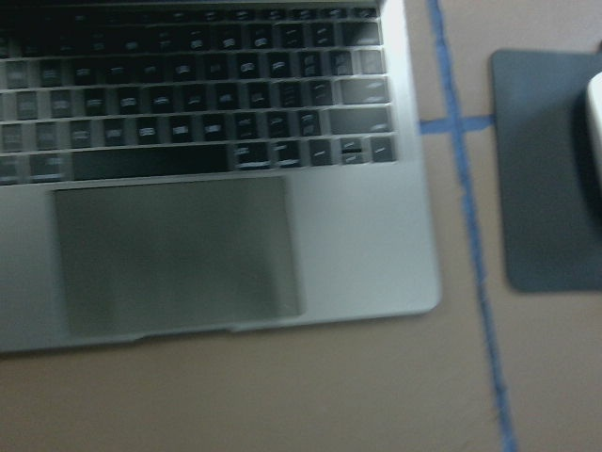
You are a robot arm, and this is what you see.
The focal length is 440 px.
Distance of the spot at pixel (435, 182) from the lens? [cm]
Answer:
27.9 cm
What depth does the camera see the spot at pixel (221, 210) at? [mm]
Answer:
254 mm
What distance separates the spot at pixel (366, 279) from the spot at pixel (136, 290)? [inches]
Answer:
5.2 in
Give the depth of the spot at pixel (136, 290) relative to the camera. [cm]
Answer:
24.7 cm
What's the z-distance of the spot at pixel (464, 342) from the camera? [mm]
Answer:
272 mm
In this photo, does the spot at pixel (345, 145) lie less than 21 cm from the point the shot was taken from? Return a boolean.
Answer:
false
